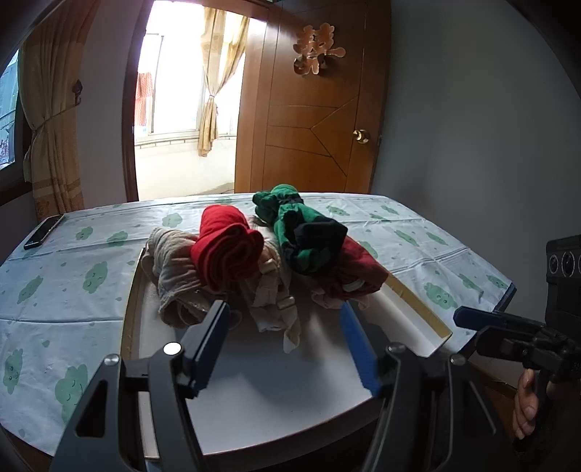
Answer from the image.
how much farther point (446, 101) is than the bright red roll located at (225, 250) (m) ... 0.425
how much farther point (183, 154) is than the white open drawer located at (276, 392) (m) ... 2.351
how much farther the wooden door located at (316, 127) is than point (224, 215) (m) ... 0.859
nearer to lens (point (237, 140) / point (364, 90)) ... point (364, 90)
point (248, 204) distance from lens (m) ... 0.533
